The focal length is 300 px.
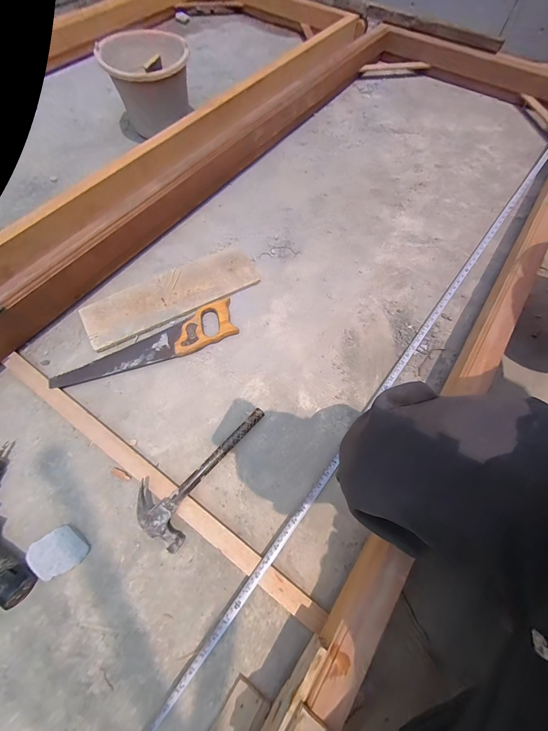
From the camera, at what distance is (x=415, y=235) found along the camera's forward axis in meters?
0.870

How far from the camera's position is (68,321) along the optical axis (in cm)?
71.7

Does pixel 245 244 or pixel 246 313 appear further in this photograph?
pixel 245 244

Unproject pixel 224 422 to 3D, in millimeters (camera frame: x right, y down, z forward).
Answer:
(-104, 119, 625)

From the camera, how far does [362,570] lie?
1.445ft

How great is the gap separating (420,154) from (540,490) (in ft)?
3.878

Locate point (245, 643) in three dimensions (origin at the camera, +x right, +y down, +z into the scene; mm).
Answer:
(-45, 441, 475)

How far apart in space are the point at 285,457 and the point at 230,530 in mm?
161

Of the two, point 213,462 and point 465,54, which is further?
point 465,54

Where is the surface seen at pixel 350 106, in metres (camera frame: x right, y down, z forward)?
(0.305, -1.035, 1.196)

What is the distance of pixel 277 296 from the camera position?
0.760 metres

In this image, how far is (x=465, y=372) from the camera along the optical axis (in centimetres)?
60.7

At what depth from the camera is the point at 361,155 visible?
103.9cm

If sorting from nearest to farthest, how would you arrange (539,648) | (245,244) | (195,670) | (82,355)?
1. (539,648)
2. (195,670)
3. (82,355)
4. (245,244)

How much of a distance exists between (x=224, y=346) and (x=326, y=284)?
12.38 inches

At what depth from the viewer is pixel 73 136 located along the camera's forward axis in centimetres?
108.2

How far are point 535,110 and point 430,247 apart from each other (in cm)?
88.7

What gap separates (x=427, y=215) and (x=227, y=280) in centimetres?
63.6

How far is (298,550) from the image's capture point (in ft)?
1.741

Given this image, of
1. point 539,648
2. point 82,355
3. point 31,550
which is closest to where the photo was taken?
point 539,648

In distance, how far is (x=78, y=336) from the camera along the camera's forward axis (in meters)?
0.701

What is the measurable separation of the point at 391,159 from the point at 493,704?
1.296 meters

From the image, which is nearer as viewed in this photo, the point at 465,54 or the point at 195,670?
the point at 195,670
